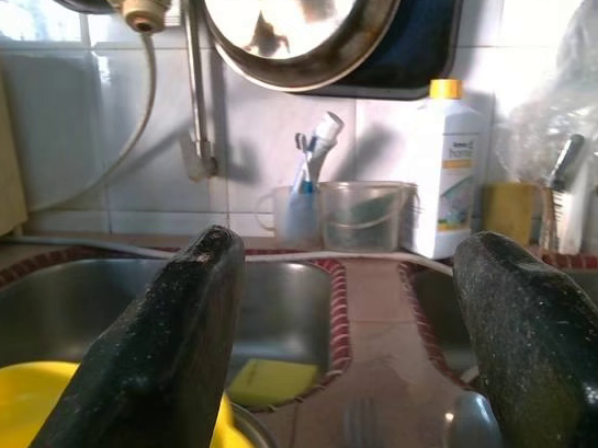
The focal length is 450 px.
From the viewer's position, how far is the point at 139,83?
2.135ft

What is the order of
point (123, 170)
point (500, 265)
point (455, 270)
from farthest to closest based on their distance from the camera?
point (123, 170), point (455, 270), point (500, 265)

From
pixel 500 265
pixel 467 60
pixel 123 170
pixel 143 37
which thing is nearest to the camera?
pixel 500 265

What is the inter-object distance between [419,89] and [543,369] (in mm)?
583

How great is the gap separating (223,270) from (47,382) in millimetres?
191

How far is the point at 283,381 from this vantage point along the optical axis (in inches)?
21.35

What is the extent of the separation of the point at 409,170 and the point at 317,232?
15.6 cm

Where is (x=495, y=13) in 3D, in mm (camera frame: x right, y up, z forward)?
(267, 287, 586)

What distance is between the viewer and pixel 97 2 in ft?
1.869

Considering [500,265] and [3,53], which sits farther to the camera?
[3,53]

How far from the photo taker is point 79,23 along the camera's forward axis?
2.104ft

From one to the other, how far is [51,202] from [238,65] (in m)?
0.375

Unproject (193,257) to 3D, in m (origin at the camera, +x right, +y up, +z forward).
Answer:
(-0.019, -0.006, 0.080)

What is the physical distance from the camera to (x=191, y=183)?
2.234 ft

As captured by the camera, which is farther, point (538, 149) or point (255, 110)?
point (255, 110)

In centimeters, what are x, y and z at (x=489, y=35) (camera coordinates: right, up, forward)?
(26.3, 26.0, 59.3)

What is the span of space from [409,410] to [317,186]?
0.364 meters

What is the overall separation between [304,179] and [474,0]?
1.099 ft

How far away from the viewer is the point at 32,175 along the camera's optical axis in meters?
0.696

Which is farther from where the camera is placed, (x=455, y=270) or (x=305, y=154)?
(x=305, y=154)

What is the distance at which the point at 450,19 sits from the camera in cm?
55.0

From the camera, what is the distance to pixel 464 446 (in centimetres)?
24.3

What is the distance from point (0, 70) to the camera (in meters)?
0.658
